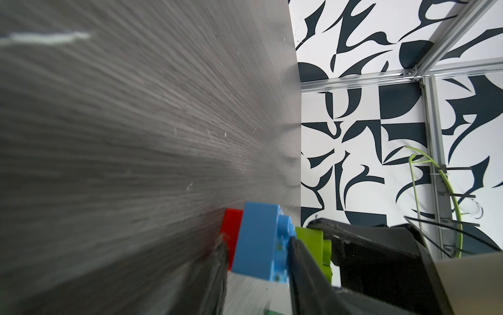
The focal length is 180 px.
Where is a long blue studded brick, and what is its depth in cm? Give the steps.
Location: (268, 230)
Edges: (238, 236), (287, 245)
Span in the image = sqrt((287 - 238)**2 + (245 - 236)**2) = 50 px
True span ~ 2.6 cm
Depth = focal length * true span / span in the image = 180 * 2.6 / 50 = 9.4 cm
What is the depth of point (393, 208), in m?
0.607
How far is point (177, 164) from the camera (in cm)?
7.0
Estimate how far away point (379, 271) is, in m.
0.140
